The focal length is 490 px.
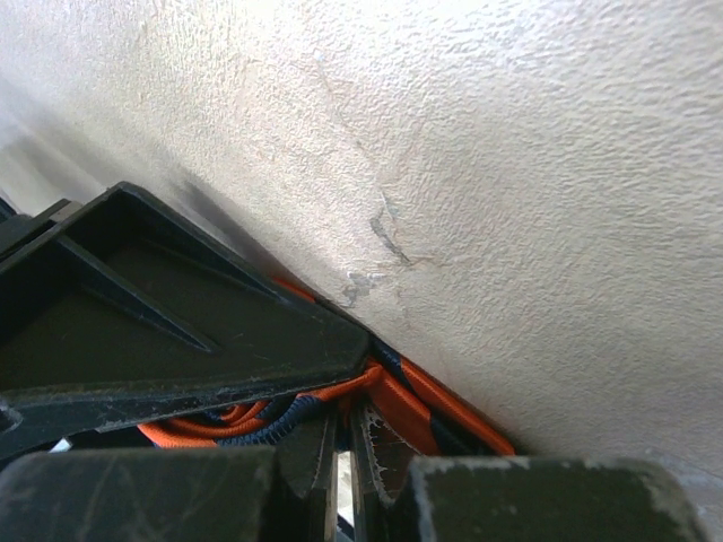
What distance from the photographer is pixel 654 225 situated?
0.06m

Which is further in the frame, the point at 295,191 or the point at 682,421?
the point at 295,191

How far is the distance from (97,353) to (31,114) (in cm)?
14.1

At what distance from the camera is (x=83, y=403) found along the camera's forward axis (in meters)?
0.10

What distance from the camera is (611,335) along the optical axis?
0.08 metres

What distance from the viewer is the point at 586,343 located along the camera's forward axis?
8.1cm

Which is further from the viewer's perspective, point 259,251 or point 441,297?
point 259,251

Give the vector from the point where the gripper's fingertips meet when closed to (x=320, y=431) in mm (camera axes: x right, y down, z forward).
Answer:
(-4, -5, -45)

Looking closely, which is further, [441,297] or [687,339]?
[441,297]

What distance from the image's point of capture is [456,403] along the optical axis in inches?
4.64

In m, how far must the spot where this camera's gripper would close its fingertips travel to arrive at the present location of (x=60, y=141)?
0.16

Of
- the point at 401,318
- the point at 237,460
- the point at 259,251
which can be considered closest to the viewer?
the point at 237,460

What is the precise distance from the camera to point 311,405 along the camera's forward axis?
122mm

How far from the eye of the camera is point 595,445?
9.6cm

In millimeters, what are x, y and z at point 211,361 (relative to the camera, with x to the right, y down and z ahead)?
(-35, 21, 115)

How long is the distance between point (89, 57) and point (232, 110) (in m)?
0.06

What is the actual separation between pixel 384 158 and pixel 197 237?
6.6cm

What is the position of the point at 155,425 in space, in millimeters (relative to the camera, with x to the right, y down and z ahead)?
(-57, 43, 134)

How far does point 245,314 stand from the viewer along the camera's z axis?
0.409ft

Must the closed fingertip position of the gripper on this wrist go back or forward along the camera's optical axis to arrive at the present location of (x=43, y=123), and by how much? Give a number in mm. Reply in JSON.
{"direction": "forward", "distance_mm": 51}

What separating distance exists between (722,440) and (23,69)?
0.737 ft

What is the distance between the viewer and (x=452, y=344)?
106 millimetres

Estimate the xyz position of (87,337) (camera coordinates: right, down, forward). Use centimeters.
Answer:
(-6.6, 1.6, 11.7)

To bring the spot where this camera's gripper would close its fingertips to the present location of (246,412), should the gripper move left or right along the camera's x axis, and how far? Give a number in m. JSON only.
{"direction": "left", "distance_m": 0.027}

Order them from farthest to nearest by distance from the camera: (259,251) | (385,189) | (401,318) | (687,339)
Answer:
1. (259,251)
2. (401,318)
3. (385,189)
4. (687,339)

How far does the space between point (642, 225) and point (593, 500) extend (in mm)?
42
